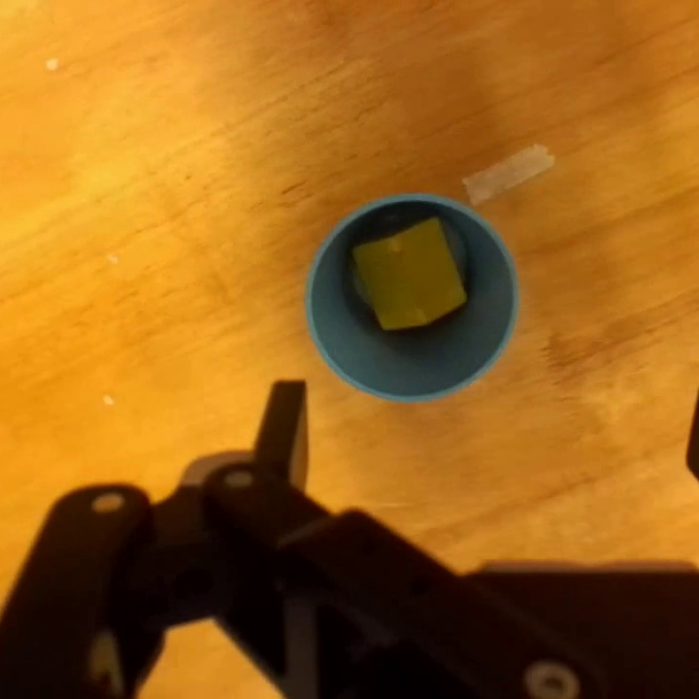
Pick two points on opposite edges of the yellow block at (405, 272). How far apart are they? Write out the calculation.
Actual span ≈ 4.2 cm
Edge pixels: (391, 235), (425, 325)
Span in pixels = √((425 − 391)² + (325 − 235)²) = 96 px
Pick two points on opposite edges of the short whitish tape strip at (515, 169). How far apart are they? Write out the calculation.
Actual span ≈ 4.3 cm
Edge pixels: (467, 194), (550, 152)
Span in pixels = √((550 − 467)² + (194 − 152)²) = 93 px
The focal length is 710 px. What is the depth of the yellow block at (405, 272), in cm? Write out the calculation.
Depth = focal length × actual span ÷ span in pixels = 710 × 4.2 ÷ 96 = 31.1 cm
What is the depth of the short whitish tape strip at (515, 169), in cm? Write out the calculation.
Depth = focal length × actual span ÷ span in pixels = 710 × 4.3 ÷ 93 = 32.8 cm
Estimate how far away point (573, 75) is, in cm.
32.7
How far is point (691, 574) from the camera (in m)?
0.096
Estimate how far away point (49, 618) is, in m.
0.083
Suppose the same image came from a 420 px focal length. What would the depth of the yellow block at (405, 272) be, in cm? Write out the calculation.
Depth = focal length × actual span ÷ span in pixels = 420 × 4.2 ÷ 96 = 18.4 cm
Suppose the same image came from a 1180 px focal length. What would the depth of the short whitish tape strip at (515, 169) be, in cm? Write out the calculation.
Depth = focal length × actual span ÷ span in pixels = 1180 × 4.3 ÷ 93 = 54.6 cm
